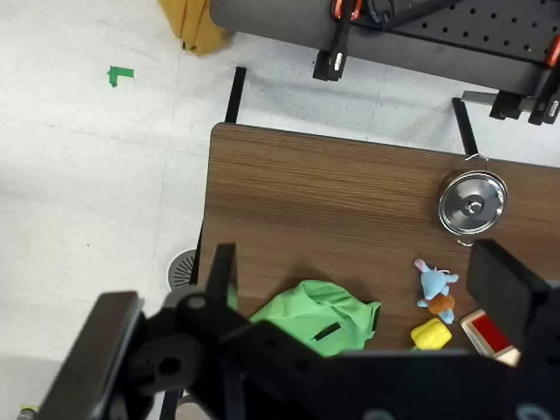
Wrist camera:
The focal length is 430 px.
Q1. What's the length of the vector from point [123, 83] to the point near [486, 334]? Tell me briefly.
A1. Best guess: 124.4 cm.

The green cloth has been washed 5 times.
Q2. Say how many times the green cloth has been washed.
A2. 5 times

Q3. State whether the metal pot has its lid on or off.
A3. Lid on

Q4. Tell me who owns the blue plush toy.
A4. Can't tell from the photo

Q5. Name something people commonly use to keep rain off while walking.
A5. An umbrella

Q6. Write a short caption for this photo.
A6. A robot gripper hovers over a wooden table holding a green cloth, a small pot and a few toys.

